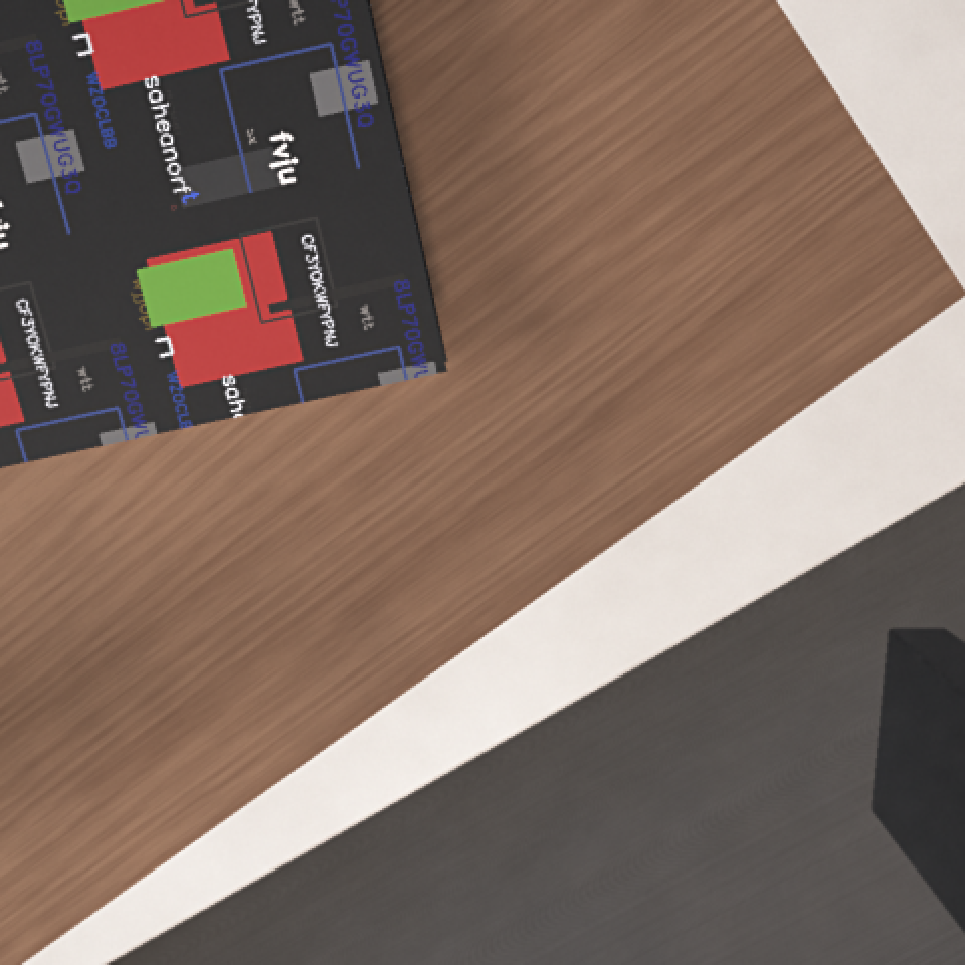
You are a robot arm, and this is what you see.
How far must I translate sideways so my jaws align with the spot at (x=588, y=658)?
Answer:
Something like 55mm right.
Tell me the distance between the camera and the spot at (x=169, y=324).
Answer:
Close to 329mm.
left/right + up/down from the gripper axis to the spot at (x=352, y=27)
Answer:
The offset is 21mm left and 111mm up.
In the photo, does the spot at (x=169, y=324) appear to the left of the hand? Reply YES or NO.
Answer:
YES
